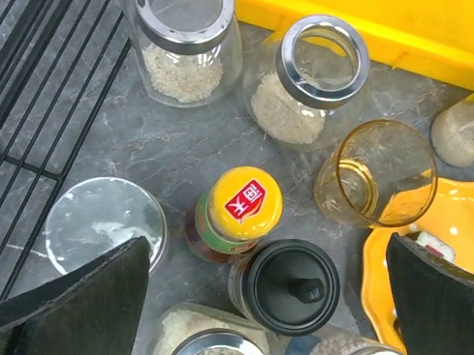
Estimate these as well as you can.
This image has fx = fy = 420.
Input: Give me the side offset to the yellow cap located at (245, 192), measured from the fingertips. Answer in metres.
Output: left: 0.010 metres
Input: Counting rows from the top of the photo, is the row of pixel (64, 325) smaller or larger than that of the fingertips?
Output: larger
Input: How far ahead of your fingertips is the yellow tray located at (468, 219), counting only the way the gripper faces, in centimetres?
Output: 16.5 centimetres
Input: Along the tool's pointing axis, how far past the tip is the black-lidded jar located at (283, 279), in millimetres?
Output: 47 millimetres
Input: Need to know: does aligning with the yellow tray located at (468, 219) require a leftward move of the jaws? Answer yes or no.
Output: no
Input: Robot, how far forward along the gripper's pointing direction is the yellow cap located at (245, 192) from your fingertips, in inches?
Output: 1.5 inches
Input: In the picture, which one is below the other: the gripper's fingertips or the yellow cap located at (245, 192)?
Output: the gripper's fingertips
